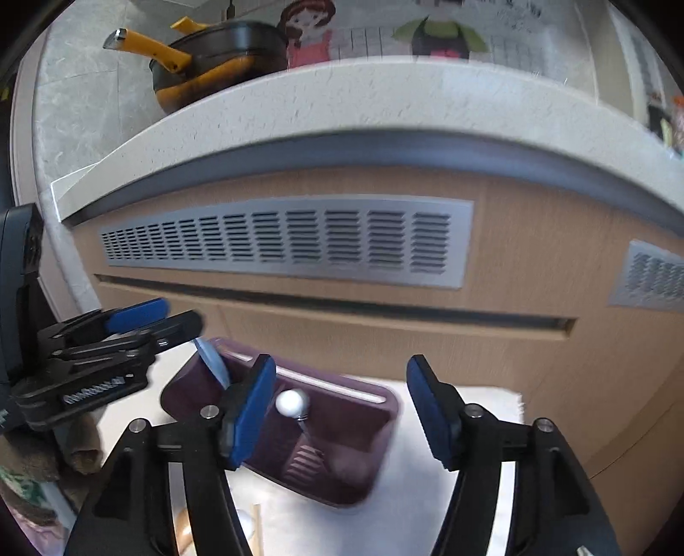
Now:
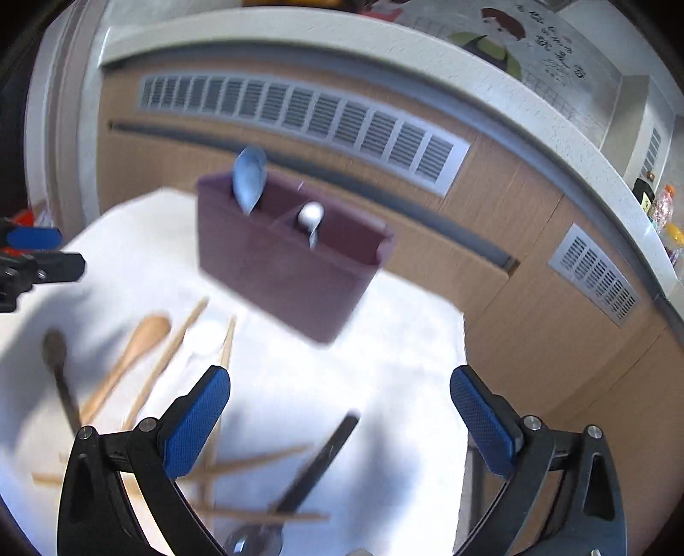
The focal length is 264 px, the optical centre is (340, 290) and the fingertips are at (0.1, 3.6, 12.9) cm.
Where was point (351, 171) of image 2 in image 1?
[332, 295]
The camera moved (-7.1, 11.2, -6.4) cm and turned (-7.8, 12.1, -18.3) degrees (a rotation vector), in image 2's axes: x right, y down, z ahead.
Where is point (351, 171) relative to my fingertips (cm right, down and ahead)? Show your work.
Match in image 1: (332, 295)
Lens distortion: too large to triangulate
Depth: about 31.8 cm
Right of the camera: about 1.4 cm
Down from the camera: about -15.4 cm
From the fingertips = (right, down, depth) - fingertips = (1.4, -15.4, 31.8) - (0.1, 3.6, 12.9) = (1.3, -19.0, 18.9) cm
Between the fingers? no
